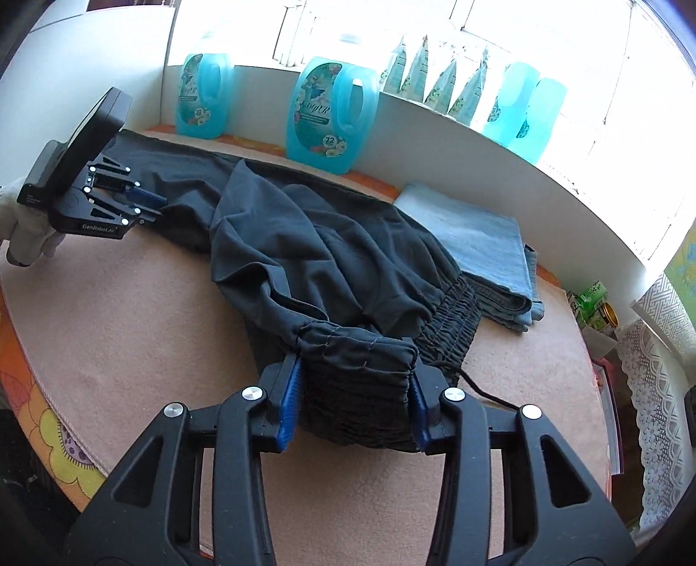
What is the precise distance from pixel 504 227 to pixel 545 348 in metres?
0.230

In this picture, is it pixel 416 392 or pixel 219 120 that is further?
pixel 219 120

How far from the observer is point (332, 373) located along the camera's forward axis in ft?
0.317

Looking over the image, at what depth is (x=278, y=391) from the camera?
7.9cm

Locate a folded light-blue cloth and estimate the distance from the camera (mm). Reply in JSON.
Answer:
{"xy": [474, 235], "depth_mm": 393}

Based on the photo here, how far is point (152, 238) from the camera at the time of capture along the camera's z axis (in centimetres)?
24.8

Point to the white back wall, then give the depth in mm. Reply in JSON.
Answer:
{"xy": [435, 144], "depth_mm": 462}

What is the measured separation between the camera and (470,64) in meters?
0.446

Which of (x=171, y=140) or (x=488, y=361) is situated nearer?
(x=488, y=361)

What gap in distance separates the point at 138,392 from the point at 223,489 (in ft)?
0.531

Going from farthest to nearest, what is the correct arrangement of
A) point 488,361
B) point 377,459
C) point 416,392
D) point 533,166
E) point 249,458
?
point 533,166 → point 488,361 → point 377,459 → point 416,392 → point 249,458

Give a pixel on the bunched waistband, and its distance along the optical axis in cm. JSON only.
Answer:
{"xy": [361, 348], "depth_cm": 9.6}

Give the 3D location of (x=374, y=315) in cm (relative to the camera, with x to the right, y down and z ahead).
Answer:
(2.2, 3.2, 21.8)

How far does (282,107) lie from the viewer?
1.603ft

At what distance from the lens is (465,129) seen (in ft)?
1.398

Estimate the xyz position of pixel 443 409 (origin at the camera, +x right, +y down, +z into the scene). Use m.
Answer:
(0.029, 0.041, 0.071)

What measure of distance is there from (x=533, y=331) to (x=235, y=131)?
74.1 centimetres

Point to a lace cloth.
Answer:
(657, 391)

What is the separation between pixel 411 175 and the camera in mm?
514

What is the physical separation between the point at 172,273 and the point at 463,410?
0.265m

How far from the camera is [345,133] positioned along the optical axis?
1.454 feet
